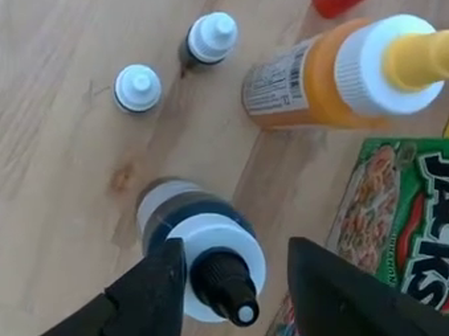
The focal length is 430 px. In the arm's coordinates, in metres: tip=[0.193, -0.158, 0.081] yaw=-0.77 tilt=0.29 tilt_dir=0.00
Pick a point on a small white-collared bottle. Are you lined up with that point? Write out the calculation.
Small white-collared bottle: pixel (208, 259)
Where the gripper would land: (231, 252)
Offset right in the image ~ -0.006 m
Offset up in the image ~ -0.003 m
Image right, in the arm's axes = (cos(yaw), sin(yaw)) = (cos(-0.77), sin(-0.77)) = (0.718, -0.696)
Image up, in the arm's axes = (-sin(yaw), cos(yaw)) = (0.696, 0.718)
Move = offset right * image right + offset up * image up = -0.006 * (0.718, -0.696) + (-0.003) * (0.696, 0.718) = (-0.006, 0.002) m
Target = tip + move = (0.193, -0.158) + (-0.006, 0.002) = (0.187, -0.156) m
Distance to move = sqrt((-0.006)**2 + 0.002**2) = 0.006 m
Lined up (within 0.02 m)? 0.006 < 0.02, so yes
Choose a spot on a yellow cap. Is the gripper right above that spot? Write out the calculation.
Yellow cap: pixel (416, 61)
Where the gripper would land: (231, 252)
Offset right in the image ~ 0.043 m
Offset up in the image ~ 0.047 m
Image right, in the arm's axes = (cos(yaw), sin(yaw)) = (cos(-0.77), sin(-0.77)) = (0.718, -0.696)
Image up, in the arm's axes = (-sin(yaw), cos(yaw)) = (0.696, 0.718)
Move = offset right * image right + offset up * image up = 0.043 * (0.718, -0.696) + 0.047 * (0.696, 0.718) = (0.064, 0.004) m
Target = tip + move = (0.193, -0.158) + (0.064, 0.004) = (0.257, -0.154) m
Distance to move = sqrt(0.064**2 + 0.004**2) = 0.064 m
Lined up (within 0.02 m)? 0.064 >= 0.02, so no
